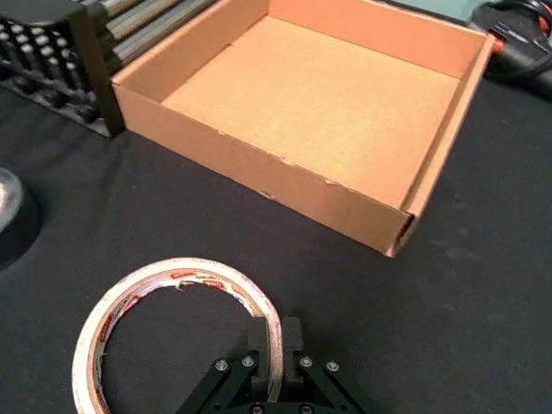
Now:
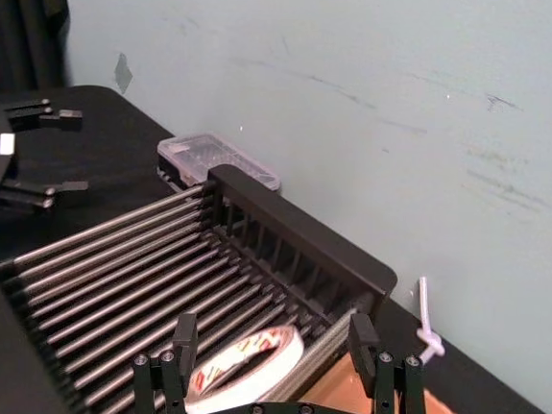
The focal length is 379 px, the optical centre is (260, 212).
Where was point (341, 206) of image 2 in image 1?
out of view
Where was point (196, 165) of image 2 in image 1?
out of view
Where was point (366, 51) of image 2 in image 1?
out of view
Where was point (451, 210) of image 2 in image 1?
out of view
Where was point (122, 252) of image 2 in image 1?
out of view
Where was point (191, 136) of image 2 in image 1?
out of view
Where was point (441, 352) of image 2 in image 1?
out of view
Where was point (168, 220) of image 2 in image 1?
out of view
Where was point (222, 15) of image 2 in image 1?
out of view
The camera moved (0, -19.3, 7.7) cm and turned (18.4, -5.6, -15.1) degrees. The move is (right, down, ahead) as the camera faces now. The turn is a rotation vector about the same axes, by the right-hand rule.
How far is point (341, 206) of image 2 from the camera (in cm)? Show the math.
In image 1: out of view, so can't triangulate
Estimated depth: about 42.6 cm
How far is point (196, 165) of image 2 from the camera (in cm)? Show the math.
In image 1: out of view, so can't triangulate
Estimated depth: about 47.3 cm
